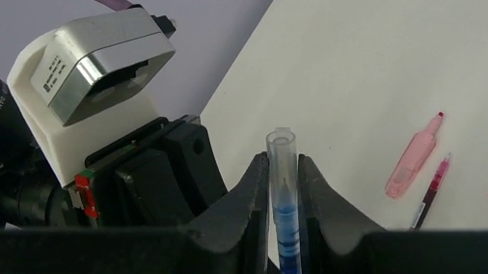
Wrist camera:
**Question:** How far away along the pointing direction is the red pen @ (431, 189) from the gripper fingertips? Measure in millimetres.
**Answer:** about 125 mm

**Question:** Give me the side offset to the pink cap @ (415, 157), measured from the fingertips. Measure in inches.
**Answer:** 5.9 in to the right

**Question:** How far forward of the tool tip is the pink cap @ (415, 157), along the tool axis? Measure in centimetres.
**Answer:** about 16.4 cm

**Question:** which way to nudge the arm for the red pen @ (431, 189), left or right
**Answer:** right

